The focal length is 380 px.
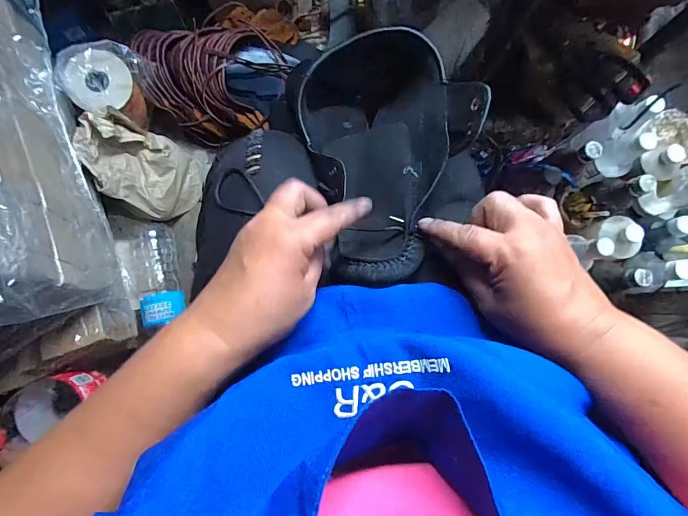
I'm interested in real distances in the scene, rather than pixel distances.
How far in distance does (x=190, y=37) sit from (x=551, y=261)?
0.70 m

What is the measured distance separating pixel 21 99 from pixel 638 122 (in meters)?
0.92

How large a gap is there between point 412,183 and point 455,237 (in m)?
0.06

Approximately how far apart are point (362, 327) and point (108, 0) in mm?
777

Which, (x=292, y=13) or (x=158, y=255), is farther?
(x=292, y=13)

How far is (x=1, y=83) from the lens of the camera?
0.45 metres

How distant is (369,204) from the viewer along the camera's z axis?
291 mm

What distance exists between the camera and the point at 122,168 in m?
0.64

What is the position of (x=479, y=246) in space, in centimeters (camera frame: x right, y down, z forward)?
(9.4, -0.7, 26.7)

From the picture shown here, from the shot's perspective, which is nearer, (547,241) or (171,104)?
(547,241)

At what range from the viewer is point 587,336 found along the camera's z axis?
0.796 feet

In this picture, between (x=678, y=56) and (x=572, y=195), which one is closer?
(x=572, y=195)

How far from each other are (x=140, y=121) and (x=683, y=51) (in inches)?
43.85

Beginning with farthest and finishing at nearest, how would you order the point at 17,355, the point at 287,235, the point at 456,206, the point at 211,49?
the point at 211,49 > the point at 17,355 > the point at 456,206 > the point at 287,235

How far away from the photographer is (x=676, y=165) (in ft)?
2.23

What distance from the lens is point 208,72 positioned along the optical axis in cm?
69.3

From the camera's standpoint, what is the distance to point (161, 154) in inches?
25.72

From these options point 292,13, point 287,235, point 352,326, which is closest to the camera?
point 287,235

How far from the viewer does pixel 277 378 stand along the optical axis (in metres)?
0.20

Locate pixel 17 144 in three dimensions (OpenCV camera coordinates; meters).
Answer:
(-0.374, -0.130, 0.433)

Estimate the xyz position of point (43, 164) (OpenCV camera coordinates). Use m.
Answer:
(-0.365, -0.113, 0.459)

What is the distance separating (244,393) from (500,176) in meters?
0.65

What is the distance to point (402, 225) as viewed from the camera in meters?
0.31
